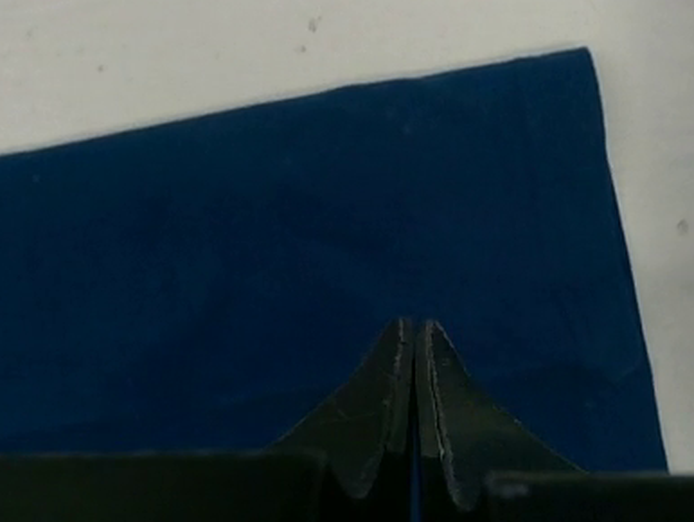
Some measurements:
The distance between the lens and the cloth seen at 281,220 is 9.1 inches.
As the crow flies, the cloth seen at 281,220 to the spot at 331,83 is 1.9 inches.
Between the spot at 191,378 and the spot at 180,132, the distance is 3.2 inches.
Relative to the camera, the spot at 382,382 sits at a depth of 4.2 inches.
